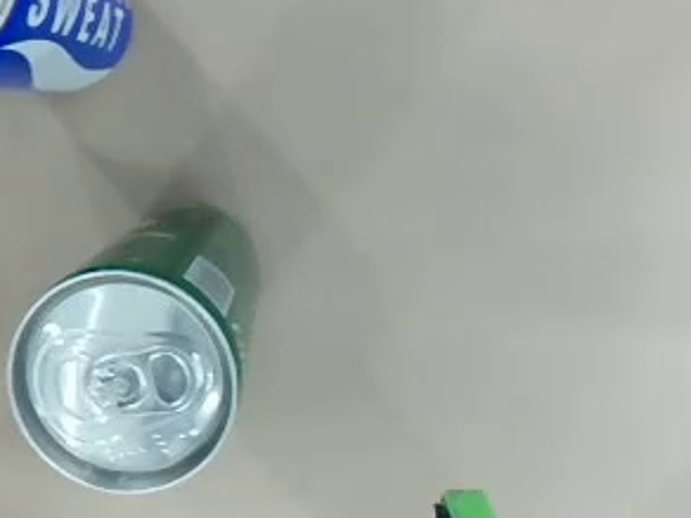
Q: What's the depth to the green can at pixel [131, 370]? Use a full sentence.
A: From the viewpoint of this photo, the green can at pixel [131, 370] is 18.0cm away.
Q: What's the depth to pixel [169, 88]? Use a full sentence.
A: From the viewpoint of this photo, pixel [169, 88] is 29.7cm away.
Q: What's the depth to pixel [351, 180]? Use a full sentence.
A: From the viewpoint of this photo, pixel [351, 180] is 30.6cm away.
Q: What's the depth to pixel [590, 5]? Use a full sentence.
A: From the viewpoint of this photo, pixel [590, 5] is 30.1cm away.
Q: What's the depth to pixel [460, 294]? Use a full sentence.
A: From the viewpoint of this photo, pixel [460, 294] is 31.6cm away.
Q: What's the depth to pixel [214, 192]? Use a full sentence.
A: From the viewpoint of this photo, pixel [214, 192] is 30.4cm away.
